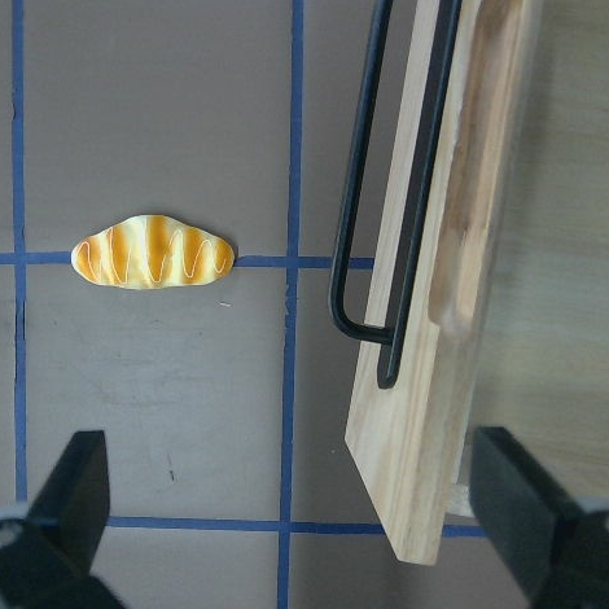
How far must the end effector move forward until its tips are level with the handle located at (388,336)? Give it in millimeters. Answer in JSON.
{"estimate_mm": 105}

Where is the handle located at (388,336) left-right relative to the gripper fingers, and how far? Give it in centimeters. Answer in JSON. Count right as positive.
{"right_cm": 4.8}

